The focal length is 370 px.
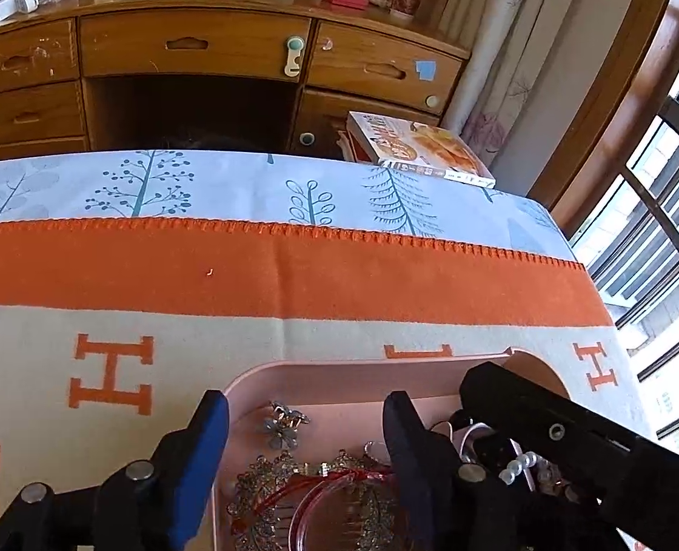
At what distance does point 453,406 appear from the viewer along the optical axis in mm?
195

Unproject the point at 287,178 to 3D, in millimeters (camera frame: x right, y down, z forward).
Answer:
(-41, -80, 296)

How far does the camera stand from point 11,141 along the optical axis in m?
0.624

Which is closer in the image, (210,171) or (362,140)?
(210,171)

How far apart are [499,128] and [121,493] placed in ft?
3.083

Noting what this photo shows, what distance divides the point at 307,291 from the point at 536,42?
79.8 cm

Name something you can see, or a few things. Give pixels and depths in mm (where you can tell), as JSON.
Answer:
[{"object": "beige blanket", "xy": [19, 369], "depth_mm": 140}, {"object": "wooden desk", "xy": [194, 47], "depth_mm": 615}, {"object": "rhinestone hair comb", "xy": [270, 526], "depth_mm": 121}, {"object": "clear pink bangle", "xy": [345, 531]}, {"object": "shallow tray", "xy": [242, 387], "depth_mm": 134}, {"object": "small silver flower brooch", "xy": [281, 422], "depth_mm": 152}]

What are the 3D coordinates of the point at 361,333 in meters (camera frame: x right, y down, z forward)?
(0.013, 0.034, 0.214)

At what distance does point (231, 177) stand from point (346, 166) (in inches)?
4.19

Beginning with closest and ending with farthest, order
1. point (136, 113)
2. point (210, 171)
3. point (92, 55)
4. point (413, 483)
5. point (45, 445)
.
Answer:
point (413, 483)
point (45, 445)
point (210, 171)
point (92, 55)
point (136, 113)

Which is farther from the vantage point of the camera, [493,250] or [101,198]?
[493,250]

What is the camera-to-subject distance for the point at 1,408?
0.403 feet

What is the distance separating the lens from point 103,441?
0.135 meters

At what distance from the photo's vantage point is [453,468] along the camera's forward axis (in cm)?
7.8

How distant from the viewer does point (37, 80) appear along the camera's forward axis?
545mm

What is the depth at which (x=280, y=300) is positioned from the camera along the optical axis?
0.704 ft

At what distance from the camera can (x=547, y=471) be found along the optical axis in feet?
0.502

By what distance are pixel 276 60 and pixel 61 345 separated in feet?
2.313
